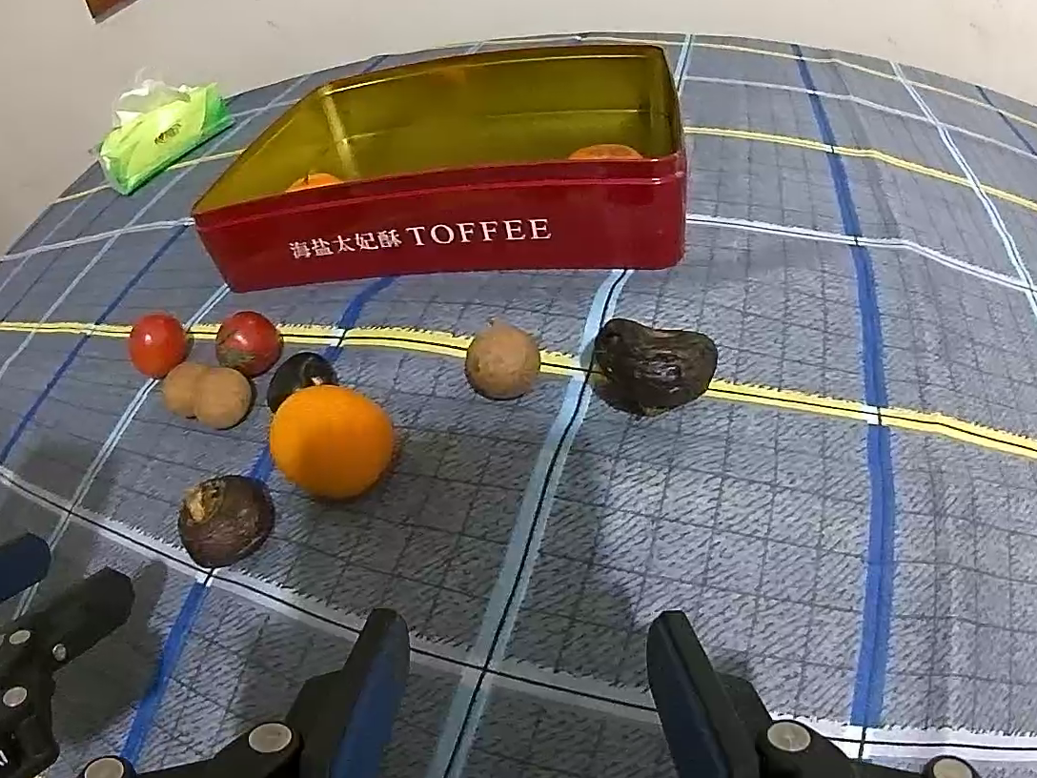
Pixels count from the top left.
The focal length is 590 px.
Question: Does the width of the dark wrinkled fruit seen at column 654, row 371 exceed 0.081 m?
Answer: No.

Question: What's the range from the camera to the blemished orange seen at column 331, row 440?
Answer: 0.168 m.

